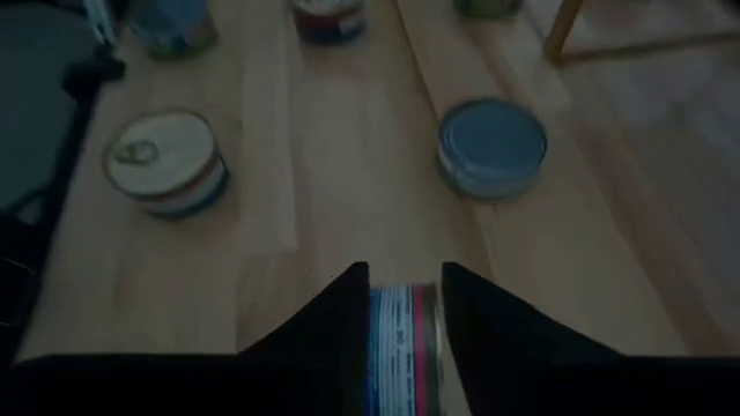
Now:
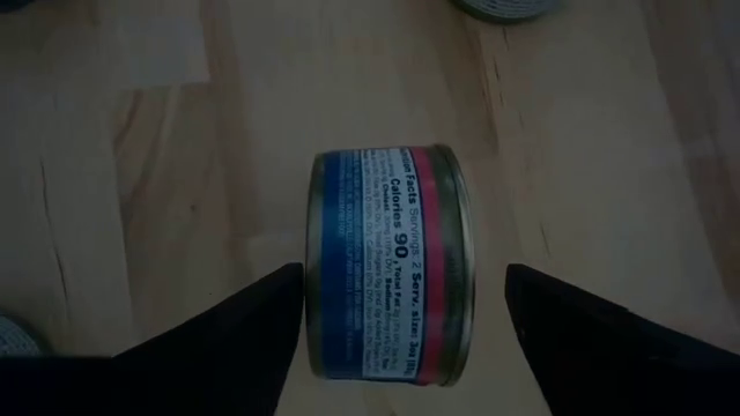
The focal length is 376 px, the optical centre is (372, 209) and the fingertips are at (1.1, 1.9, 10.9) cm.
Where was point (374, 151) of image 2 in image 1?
[389, 285]
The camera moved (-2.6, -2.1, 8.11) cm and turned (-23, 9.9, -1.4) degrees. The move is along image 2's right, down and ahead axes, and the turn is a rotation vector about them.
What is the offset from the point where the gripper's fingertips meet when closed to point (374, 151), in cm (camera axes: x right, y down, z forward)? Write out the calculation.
Match in image 1: (389, 285)
Lens distortion: small
Corrected for the turn = (389, 285) rotated by (23, -9.9, 1.4) degrees = (323, 131)
Disparity in x = 323 - 374 = -51 px
Pixels from centre = 323 - 372 = -49 px
Depth = (focal length · move right - pixels from centre · move ahead) / disparity = (376 · (-2.6) - (-49) · 8.11) / (-51) = (-977.6 - (-397.39)) / (-51) = -580.21 / (-51) = 11.4 cm
Right of the camera = (x - centre x) · depth / focal length = (374 - 372) · 11.4 / 376 = 0.1 cm
Down from the camera = (y - centre y) · depth / focal length = (151 - 209) · 11.4 / 376 = -1.8 cm
From the fingertips = (right, down, depth) - fingertips = (0.1, -1.8, 11.4) - (1.1, 1.9, 10.9) = (-1.0, -3.7, 0.5) cm
Would closing now pinch that exact spot? no
